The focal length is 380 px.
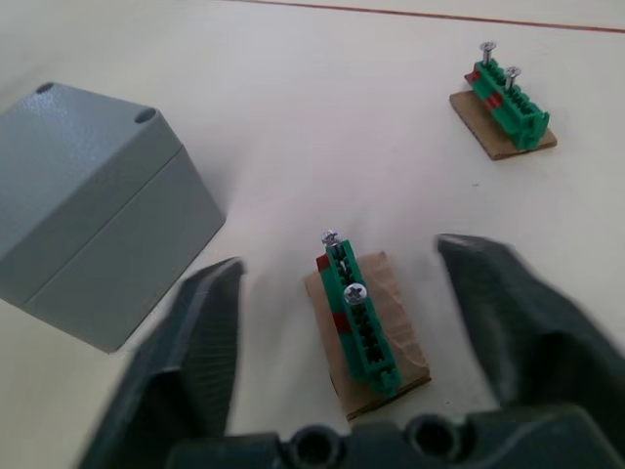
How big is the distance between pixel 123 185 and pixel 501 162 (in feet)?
0.466

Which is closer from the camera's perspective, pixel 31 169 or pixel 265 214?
pixel 31 169

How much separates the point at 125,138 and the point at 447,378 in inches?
4.71

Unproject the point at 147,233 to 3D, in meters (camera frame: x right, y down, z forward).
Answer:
(-0.056, 0.000, 0.129)

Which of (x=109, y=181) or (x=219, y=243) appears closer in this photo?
(x=109, y=181)

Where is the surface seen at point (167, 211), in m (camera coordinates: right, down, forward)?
(-0.051, -0.007, 0.133)

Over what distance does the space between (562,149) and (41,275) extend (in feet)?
0.630

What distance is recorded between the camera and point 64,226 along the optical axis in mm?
106

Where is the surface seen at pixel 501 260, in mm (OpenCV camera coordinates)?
(39, 6, 79)

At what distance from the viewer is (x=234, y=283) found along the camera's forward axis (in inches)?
4.11

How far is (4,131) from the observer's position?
0.130 meters

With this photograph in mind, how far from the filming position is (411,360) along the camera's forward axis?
11.0 cm

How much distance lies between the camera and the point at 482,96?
165 mm

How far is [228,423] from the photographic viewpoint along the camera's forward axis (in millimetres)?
80

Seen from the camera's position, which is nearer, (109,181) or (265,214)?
(109,181)

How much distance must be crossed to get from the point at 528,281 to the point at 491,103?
0.113 m

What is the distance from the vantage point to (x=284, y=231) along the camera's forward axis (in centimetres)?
15.2

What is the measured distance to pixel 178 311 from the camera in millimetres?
74

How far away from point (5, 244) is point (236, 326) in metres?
0.064

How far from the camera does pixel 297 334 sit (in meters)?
0.126

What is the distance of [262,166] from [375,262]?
7.5cm
